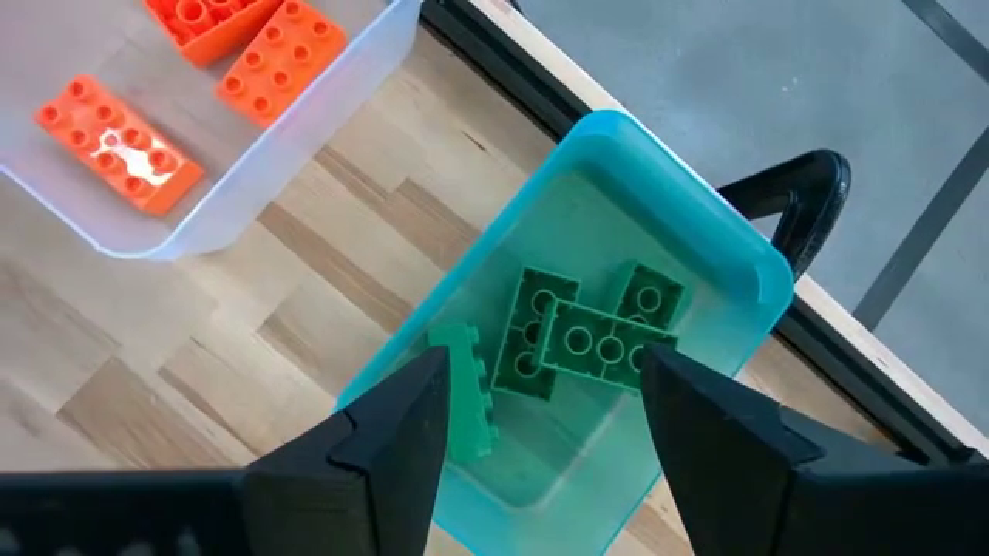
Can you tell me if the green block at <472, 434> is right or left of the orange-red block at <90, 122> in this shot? Right.
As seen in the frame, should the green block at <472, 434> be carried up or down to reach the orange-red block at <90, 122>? Up.
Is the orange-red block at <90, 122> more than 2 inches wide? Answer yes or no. No.
